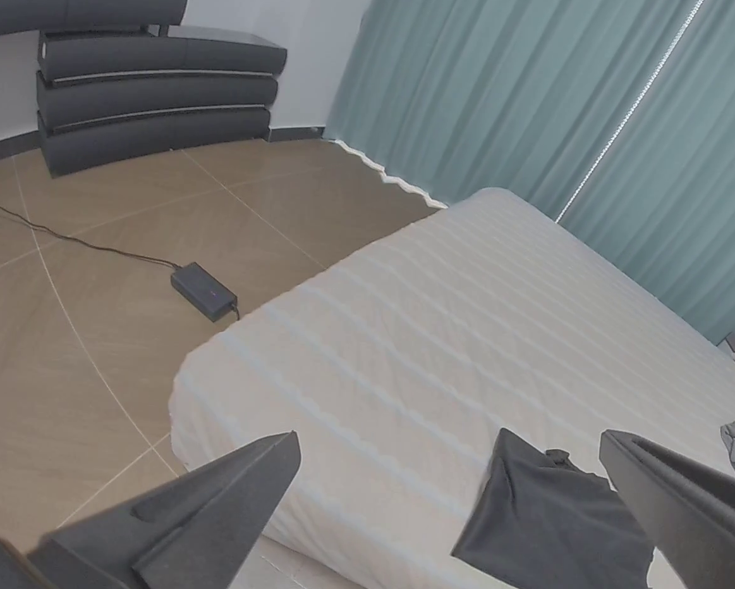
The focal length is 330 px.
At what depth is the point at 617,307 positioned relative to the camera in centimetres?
88.9

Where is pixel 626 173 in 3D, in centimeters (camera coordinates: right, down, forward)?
(127.7, -62.1, 124.9)

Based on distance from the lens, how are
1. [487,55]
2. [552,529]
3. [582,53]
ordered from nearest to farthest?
[552,529] < [582,53] < [487,55]

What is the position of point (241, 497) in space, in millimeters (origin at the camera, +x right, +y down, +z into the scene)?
(-33, 49, 74)

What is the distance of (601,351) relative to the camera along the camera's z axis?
0.657 m

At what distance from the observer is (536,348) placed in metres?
0.594

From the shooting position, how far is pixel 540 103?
4.506 feet

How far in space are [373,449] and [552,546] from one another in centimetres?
25.3

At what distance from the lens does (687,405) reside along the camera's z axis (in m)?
0.602

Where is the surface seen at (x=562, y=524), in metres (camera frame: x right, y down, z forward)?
(0.225, 0.297, 0.312)

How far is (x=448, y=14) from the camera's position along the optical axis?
1435mm

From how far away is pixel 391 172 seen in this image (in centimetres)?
212.7

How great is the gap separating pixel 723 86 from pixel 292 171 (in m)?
2.271

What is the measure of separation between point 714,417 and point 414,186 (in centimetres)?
197.6

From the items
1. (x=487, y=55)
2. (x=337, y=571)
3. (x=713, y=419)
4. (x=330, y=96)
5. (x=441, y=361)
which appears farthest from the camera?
(x=330, y=96)

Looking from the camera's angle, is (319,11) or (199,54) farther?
(319,11)

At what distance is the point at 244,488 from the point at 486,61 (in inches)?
78.71

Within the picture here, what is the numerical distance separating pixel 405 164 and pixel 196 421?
1.979 metres

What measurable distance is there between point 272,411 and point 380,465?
0.138 m

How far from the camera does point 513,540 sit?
30.5cm

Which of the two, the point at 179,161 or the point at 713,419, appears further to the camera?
the point at 179,161

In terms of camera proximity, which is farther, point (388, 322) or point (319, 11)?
point (319, 11)

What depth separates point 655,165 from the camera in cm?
114.0
